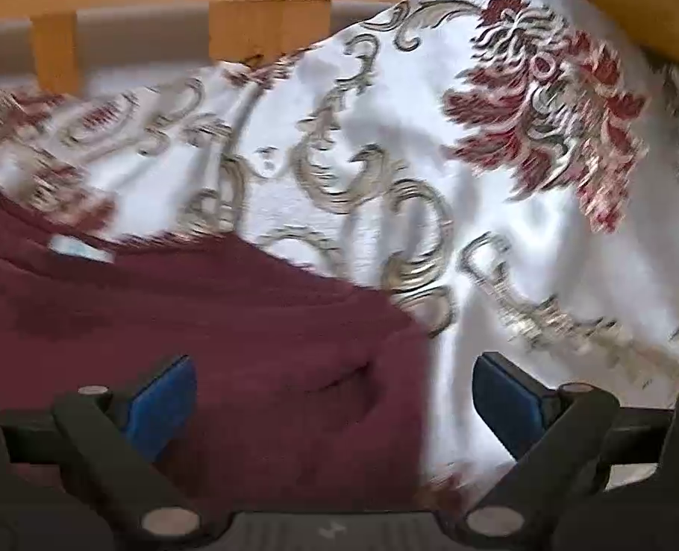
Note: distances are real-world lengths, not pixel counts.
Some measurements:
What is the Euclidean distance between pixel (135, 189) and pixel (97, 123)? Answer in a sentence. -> Measured point to point, pixel (135, 189) and pixel (97, 123) are 14.6 cm apart.
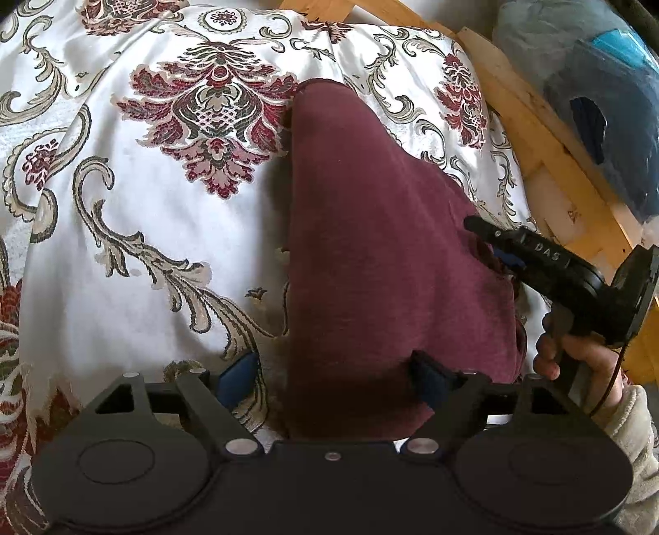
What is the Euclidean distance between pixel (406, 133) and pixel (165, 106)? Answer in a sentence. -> Measured point to point, pixel (406, 133) and pixel (165, 106) are 26.9 cm apart.
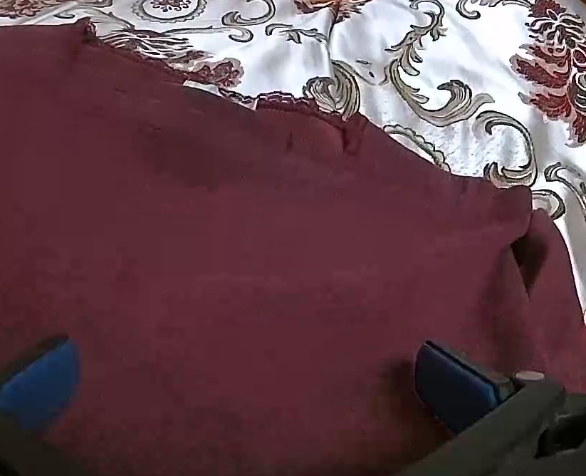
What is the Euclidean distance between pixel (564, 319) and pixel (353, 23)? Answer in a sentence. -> Measured point to point, pixel (564, 319) and pixel (353, 23) are 32.0 cm apart.
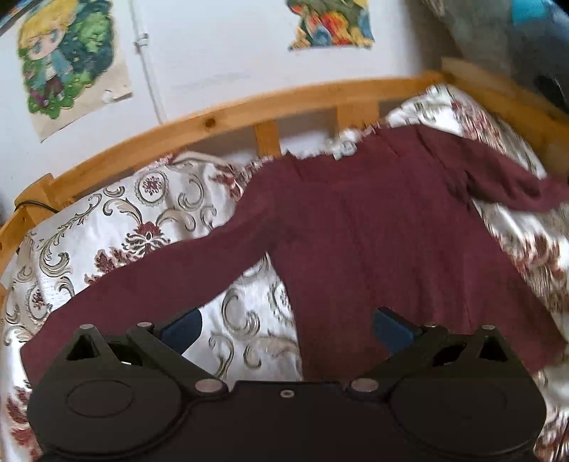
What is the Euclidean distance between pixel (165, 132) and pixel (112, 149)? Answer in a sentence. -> Measured point to point, pixel (165, 132) and pixel (112, 149) are 11.5 cm apart.
